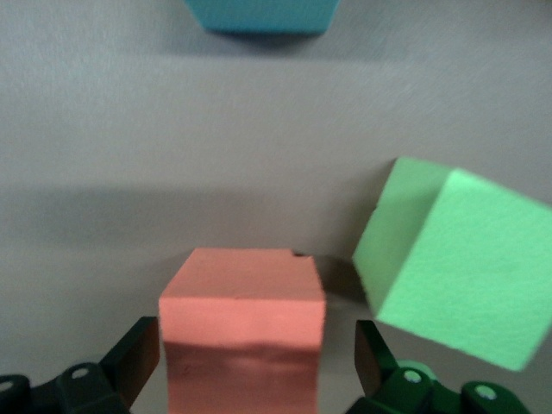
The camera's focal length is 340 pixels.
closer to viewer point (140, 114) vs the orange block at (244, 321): the orange block at (244, 321)
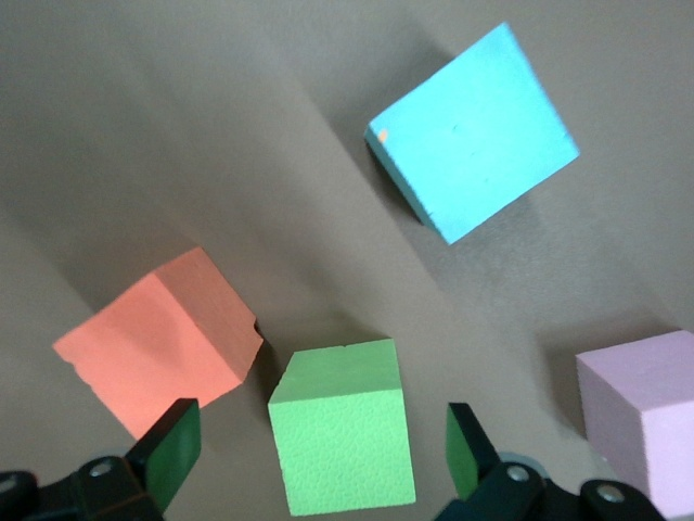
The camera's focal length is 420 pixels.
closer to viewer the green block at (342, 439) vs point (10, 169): the green block at (342, 439)
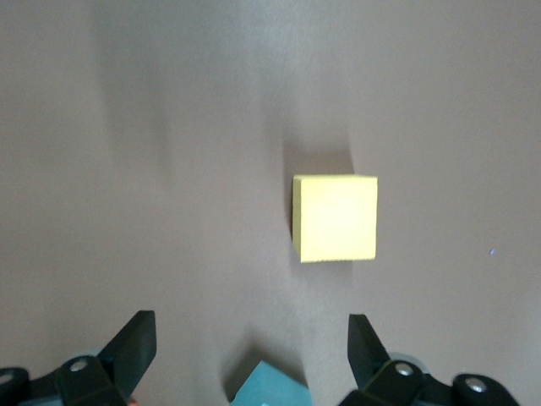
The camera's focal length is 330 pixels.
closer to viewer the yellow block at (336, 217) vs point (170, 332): the yellow block at (336, 217)
